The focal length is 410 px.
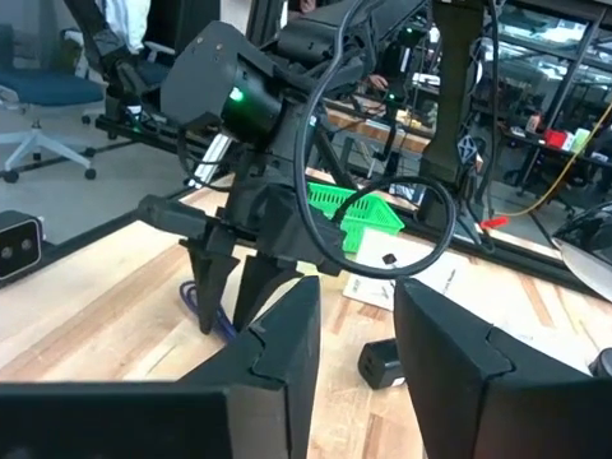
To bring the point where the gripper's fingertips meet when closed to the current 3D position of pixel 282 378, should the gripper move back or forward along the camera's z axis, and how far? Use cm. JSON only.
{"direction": "back", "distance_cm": 4.9}

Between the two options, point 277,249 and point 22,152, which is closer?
point 277,249

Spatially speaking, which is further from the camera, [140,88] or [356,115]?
[356,115]

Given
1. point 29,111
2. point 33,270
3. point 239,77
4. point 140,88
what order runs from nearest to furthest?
point 239,77 → point 33,270 → point 140,88 → point 29,111

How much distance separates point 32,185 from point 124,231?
7.494 ft

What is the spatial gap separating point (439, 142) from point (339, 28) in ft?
1.108

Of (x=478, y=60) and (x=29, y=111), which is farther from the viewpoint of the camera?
(x=29, y=111)

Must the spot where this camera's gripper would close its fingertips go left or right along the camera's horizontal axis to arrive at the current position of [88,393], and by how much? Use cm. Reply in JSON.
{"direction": "left", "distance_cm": 3.3}

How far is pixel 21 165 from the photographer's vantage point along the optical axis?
2.522 metres

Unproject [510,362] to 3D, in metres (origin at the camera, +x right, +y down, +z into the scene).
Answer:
(0.032, 0.020, 0.062)

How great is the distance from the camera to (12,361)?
294mm

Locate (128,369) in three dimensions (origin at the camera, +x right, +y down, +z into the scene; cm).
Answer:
(-13.1, 10.3, 31.2)

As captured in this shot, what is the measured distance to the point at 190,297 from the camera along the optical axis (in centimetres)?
39.6

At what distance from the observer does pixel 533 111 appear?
13.597 feet

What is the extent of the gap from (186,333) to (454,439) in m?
0.319

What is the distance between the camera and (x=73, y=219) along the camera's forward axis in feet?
7.001

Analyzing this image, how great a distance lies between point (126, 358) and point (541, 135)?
4204mm

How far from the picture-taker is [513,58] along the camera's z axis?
13.608 ft

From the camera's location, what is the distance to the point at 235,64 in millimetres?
291

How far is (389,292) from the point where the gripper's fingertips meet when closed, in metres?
0.367

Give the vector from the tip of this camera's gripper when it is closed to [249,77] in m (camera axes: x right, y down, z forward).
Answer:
(-0.056, -0.127, 0.191)

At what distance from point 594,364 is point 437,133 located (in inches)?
14.01

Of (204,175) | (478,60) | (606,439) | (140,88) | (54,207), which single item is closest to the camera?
(606,439)

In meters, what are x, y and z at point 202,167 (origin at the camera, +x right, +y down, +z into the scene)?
(-0.164, -0.098, 0.669)

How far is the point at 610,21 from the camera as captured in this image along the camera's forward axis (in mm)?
3790

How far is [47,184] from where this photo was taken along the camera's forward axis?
240.9cm

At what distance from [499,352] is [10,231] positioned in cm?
38.9
